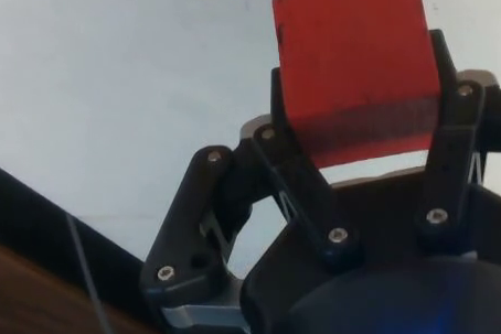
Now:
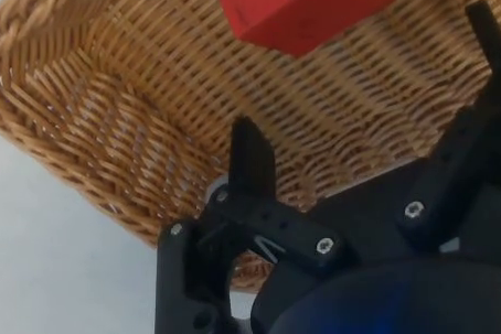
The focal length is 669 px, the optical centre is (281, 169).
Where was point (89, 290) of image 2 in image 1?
[20, 5]
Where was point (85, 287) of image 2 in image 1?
[15, 1]
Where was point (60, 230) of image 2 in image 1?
out of view
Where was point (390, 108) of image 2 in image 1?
out of view
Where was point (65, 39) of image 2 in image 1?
out of view
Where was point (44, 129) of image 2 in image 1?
out of view
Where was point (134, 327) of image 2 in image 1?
[71, 52]
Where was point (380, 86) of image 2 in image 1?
out of view
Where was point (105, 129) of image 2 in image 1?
out of view
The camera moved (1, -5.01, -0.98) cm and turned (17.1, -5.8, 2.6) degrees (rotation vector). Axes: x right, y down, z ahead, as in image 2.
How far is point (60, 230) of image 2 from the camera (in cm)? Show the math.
Same point in image 1: out of view, so can't triangulate
Depth ~ 44.4 cm
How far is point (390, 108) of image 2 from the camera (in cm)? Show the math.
Same point in image 1: out of view, so can't triangulate
Depth ~ 34.6 cm
